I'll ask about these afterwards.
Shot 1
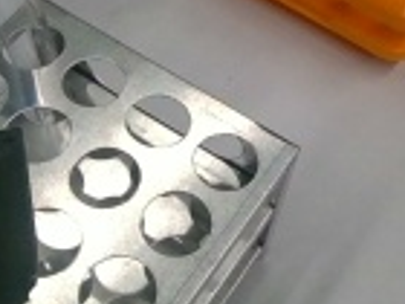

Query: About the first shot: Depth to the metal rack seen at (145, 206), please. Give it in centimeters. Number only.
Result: 17.1
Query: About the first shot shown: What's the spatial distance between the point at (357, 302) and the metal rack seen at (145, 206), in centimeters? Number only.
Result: 10.7
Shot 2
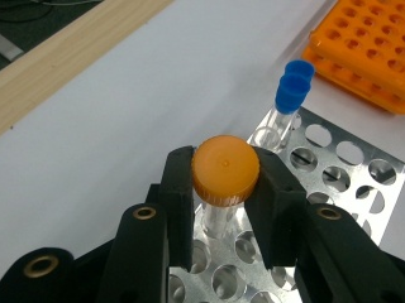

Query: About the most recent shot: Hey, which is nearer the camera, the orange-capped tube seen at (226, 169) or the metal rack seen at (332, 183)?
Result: orange-capped tube
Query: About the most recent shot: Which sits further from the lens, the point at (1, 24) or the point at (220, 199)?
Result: point at (1, 24)
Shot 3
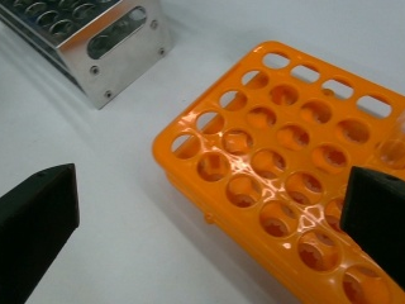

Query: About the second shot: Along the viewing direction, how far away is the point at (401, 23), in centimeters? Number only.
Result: 29.8
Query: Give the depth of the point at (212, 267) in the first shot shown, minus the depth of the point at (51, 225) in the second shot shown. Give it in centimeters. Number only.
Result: -6.4
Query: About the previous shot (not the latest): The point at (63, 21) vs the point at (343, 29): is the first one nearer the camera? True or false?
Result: False
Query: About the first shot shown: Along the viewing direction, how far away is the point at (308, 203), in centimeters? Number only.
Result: 25.7
